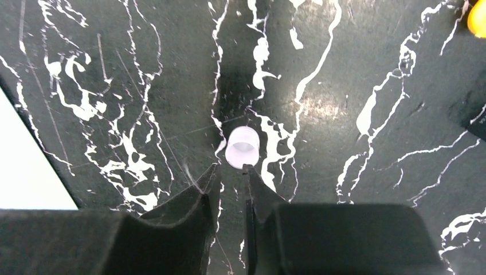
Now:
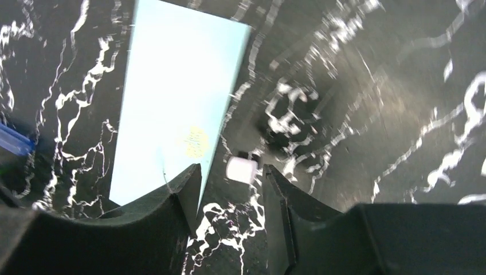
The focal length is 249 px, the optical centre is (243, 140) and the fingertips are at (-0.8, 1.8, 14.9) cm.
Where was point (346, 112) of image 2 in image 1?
[129, 58]
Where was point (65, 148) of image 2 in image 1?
out of view
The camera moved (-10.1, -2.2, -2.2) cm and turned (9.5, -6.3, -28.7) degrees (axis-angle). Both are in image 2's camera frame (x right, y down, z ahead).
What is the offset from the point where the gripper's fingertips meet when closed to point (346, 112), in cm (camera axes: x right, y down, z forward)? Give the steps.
Match in image 1: (129, 58)
Lens distortion: small
With the camera's turn undone = (129, 58) rotated by (-9.5, 6.3, 28.7) degrees = (203, 68)
Parallax in x = 203 - 346 = -143 px
Pixels from centre = 203 - 243 = -40 px
Depth = (focal length * move right - pixels from centre * move ahead) / parallax = (249 * (-10.1) - (-40) * (-2.2)) / (-143) = (-2514.9 - 88) / (-143) = -2602.9 / (-143) = 18.2 cm
Right of the camera = (x - centre x) * depth / focal length = (346 - 243) * 18.2 / 249 = 7.5 cm
Down from the camera = (y - centre y) * depth / focal length = (112 - 140) * 18.2 / 249 = -2.0 cm
Offset = (right, down, depth) - fingertips = (7.5, -2.0, 18.2) - (-0.8, 1.8, 14.9) = (8.3, -3.8, 3.3) cm
Between the fingers? no
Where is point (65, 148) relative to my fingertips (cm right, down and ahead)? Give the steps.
Match in image 1: out of view, so can't triangulate
Estimated depth ~ 29.8 cm
Right of the camera ~ -21.6 cm
Down from the camera ~ 1.0 cm
Offset = (right, down, depth) - fingertips = (-21.6, 1.0, 29.8) - (-0.8, 1.8, 14.9) = (-20.8, -0.8, 14.9) cm
Between the fingers? no
